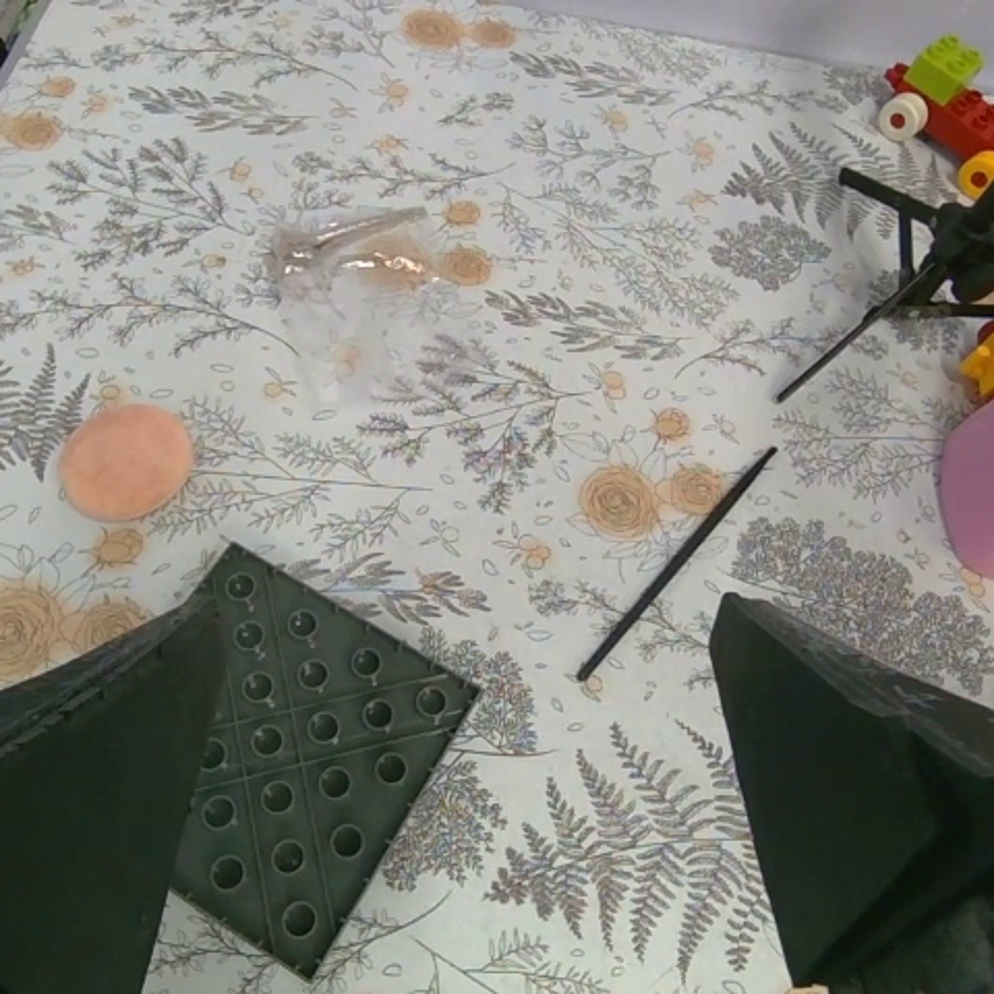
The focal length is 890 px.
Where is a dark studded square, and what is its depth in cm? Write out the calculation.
Location: (309, 752)
Edge pixels: (186, 898), (355, 616)
Span in the image = √((355 - 186)² + (898 - 616)²) = 329 px
Actual span ≈ 12.6 cm
Distance from the camera = focal length · actual span / span in the image = 890 · 12.6 / 329 = 34.1 cm
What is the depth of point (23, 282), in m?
0.457
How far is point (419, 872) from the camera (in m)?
0.351
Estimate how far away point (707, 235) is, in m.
0.523
